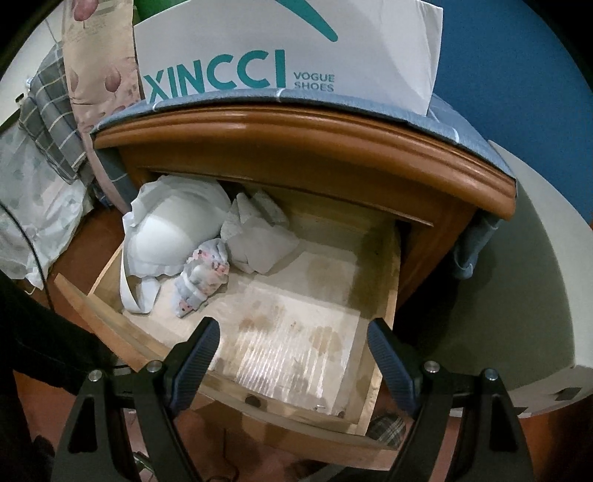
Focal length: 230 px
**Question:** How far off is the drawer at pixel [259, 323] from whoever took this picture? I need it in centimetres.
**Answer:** It's roughly 27.2 centimetres from the lens.

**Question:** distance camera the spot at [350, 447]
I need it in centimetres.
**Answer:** That's 9.5 centimetres.

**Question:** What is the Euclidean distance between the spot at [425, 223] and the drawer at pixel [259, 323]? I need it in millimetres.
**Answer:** Close to 218 millimetres.

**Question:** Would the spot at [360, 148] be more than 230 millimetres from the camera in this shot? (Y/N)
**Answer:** N

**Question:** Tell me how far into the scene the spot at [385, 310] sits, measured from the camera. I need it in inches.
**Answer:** About 8.4 inches from the camera.

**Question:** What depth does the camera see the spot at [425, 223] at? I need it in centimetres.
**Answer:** 18.5 centimetres, roughly.

